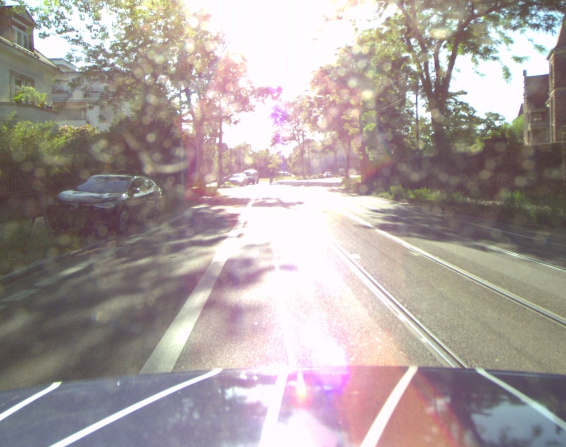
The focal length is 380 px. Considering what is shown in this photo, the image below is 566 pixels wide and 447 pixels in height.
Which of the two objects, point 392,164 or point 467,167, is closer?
point 467,167

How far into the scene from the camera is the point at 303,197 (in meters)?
23.8

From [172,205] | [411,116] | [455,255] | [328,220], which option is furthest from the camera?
[411,116]

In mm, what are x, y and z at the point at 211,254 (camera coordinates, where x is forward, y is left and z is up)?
(8160, 1514, -619)

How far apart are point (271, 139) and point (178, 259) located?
6498 cm

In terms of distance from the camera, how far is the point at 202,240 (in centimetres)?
982

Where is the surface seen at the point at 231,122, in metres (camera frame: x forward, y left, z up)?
(39.96, 5.56, 11.02)

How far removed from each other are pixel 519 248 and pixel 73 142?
22.2 metres

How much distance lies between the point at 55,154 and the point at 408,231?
16.7 metres

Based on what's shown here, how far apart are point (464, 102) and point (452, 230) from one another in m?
36.9

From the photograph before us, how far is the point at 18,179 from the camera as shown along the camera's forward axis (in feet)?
42.6

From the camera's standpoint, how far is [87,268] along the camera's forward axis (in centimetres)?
740

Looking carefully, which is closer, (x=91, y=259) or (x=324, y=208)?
(x=91, y=259)

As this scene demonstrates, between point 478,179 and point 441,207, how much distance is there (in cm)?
522

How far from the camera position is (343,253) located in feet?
25.7

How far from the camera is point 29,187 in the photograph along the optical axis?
13.3 m

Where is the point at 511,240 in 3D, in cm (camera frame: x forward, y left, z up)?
(918, -547, -36)

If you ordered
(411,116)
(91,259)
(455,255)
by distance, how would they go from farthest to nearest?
(411,116), (91,259), (455,255)

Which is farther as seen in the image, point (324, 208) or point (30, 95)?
point (30, 95)

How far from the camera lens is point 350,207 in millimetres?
17327

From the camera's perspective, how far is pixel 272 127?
70.6m

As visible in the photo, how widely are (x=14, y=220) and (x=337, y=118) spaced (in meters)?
34.0

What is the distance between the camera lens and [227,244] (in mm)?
9269
